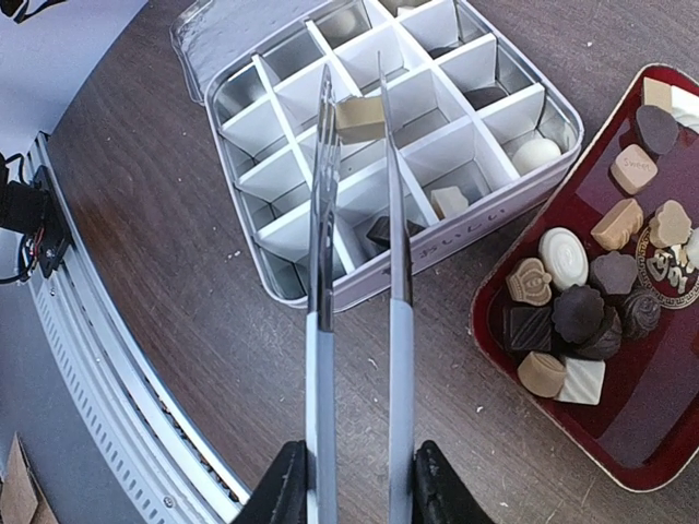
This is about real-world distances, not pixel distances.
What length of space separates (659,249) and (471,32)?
18.0 centimetres

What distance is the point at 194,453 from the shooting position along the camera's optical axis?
0.245 meters

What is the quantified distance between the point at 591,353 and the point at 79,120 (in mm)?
623

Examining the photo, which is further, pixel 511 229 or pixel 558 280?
pixel 511 229

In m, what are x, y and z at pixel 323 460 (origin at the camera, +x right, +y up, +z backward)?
(-0.007, -0.048, -0.081)

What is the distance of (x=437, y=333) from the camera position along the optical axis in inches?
8.16

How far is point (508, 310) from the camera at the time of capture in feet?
0.605

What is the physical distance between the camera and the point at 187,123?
31.1 cm

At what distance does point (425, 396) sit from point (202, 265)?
7.39 inches

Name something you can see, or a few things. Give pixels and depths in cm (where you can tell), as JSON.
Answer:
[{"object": "loose chocolates", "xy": [576, 314], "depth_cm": 16.4}, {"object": "white round", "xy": [535, 154], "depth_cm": 18.2}, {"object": "white divided box", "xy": [446, 236]}, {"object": "red tray", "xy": [644, 437], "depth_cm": 15.2}]

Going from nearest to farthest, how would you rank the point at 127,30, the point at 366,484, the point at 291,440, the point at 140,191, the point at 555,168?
the point at 555,168, the point at 366,484, the point at 291,440, the point at 140,191, the point at 127,30

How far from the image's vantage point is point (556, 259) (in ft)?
0.587

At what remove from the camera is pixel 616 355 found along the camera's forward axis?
6.66 inches

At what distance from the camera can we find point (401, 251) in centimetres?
10.7

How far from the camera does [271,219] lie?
22.6cm

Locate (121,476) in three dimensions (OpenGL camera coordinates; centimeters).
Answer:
(-21.9, -20.4, -25.9)

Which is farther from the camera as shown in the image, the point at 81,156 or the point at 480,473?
the point at 81,156

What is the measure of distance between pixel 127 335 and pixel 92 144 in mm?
263
